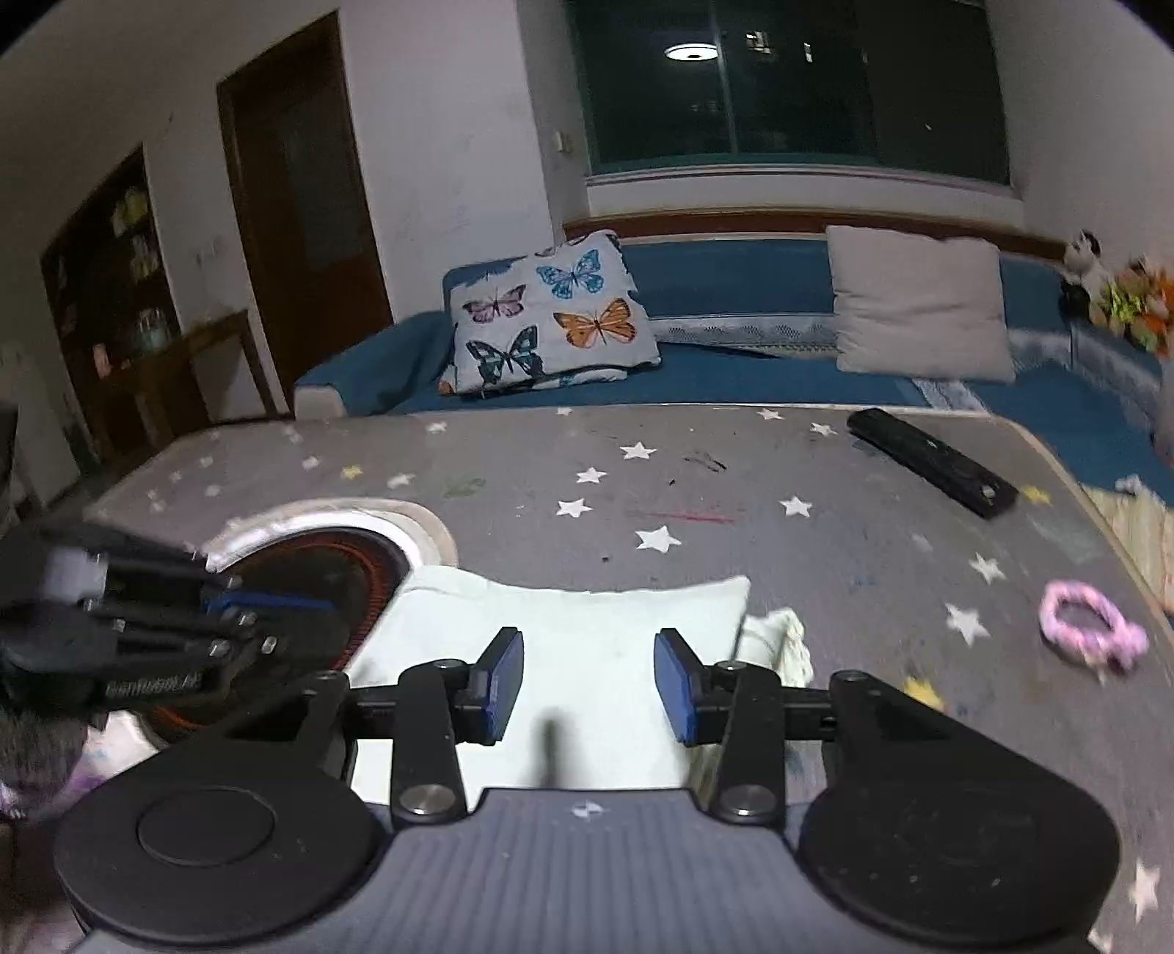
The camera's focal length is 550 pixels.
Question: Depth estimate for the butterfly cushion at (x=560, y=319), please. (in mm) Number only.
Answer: 1570

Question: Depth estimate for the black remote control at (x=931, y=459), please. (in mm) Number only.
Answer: 348

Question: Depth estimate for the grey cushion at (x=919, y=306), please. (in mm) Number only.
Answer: 1330

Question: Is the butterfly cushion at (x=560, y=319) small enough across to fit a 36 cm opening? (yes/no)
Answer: no

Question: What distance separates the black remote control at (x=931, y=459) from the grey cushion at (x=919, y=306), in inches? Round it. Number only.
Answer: 53

